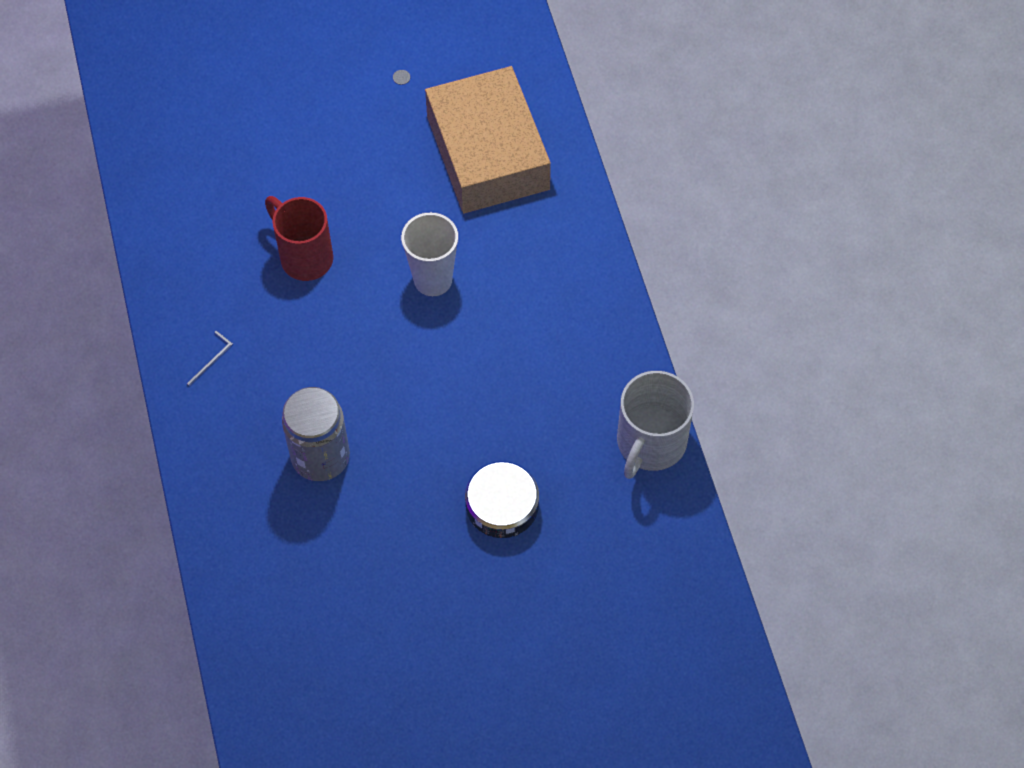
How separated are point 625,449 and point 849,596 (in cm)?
79.2

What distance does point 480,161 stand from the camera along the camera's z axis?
2358 millimetres

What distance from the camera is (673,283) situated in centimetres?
312.4

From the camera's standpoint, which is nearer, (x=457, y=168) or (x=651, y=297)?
(x=457, y=168)

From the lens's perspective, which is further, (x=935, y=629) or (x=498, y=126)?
(x=935, y=629)

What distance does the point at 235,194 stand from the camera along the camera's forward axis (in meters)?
2.410

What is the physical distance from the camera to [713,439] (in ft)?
9.826

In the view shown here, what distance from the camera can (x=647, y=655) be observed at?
2.132m

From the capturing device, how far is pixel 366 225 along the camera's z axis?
7.837 feet

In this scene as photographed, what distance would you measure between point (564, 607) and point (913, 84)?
152.1 centimetres

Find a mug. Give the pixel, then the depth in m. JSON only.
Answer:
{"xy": [301, 237], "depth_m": 2.376}

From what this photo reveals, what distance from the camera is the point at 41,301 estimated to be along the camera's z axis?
3110mm

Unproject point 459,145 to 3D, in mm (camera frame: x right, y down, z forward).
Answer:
(-65, -296, 2369)

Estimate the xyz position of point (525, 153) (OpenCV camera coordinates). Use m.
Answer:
(0.017, -0.286, 2.363)

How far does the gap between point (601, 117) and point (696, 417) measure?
59.0 centimetres

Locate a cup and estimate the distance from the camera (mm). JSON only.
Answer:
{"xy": [431, 252], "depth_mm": 2339}

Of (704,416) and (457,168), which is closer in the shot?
(457,168)

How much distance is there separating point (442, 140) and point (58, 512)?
96.6 centimetres

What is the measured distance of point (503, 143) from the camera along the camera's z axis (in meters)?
2.370
